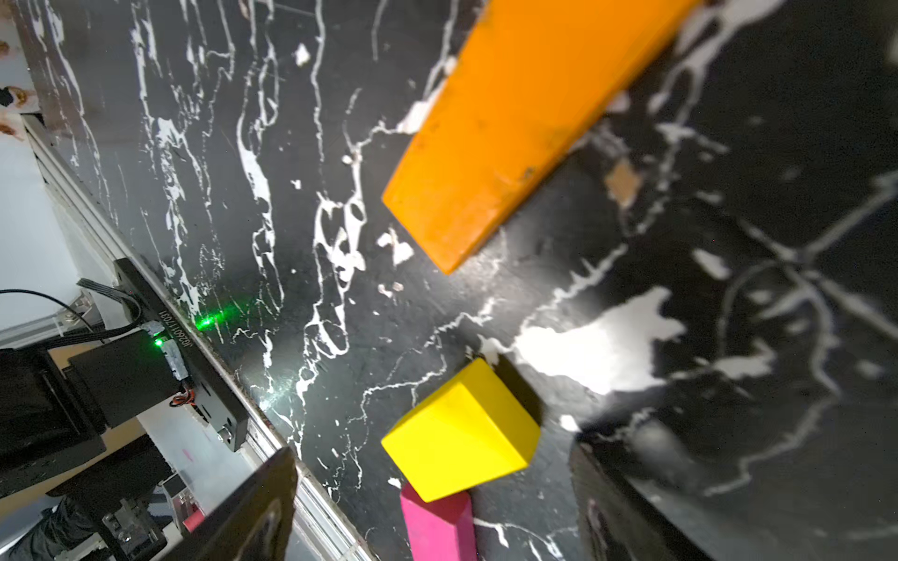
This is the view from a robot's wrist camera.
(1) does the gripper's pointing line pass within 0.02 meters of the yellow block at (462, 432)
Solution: Yes.
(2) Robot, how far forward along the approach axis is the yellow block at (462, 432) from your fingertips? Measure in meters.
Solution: About 0.009 meters.
